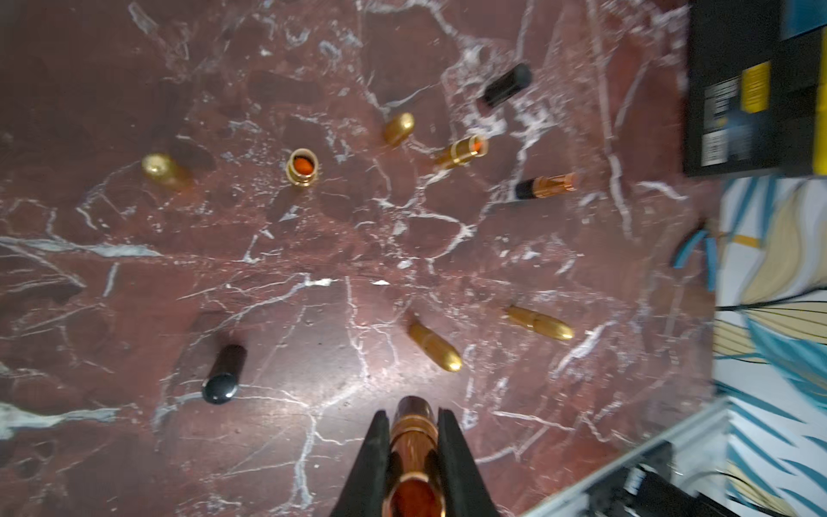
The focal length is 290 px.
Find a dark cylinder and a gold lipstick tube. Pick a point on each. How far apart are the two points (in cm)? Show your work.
Dark cylinder: at (515, 81), depth ≈ 25.8 cm
Gold lipstick tube: at (547, 325), depth ≈ 28.0 cm
Difference in the image plane ≈ 21.3 cm
Depth difference = 28.0 - 25.8 = 2.2 cm
Straight-line distance = sqrt(difference in the image plane^2 + depth difference^2) = sqrt(21.3^2 + 2.2^2) = 21.4 cm
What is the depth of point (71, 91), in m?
0.176
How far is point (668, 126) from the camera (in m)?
0.429
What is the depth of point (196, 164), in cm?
20.3
